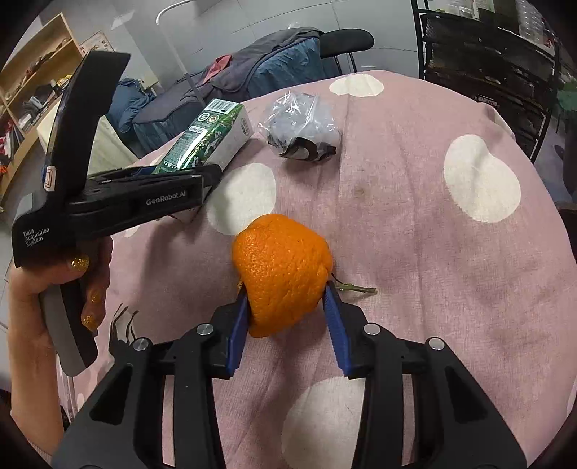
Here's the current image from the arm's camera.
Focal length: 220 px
Seen from the camera, pixel <457, 220> lies at a depth of 10.5cm.
The camera's distance to pixel <239, 250> comes out to 11.8cm.
Pixel <271, 113> sits 14.7cm from the camera.
Along the camera's viewing axis, pixel <308, 127> is 13.8cm out.
Seen from the camera, pixel <357, 281> lies at a depth of 13.7cm.
Pixel <344, 162> appears at a camera distance of 15.5cm.
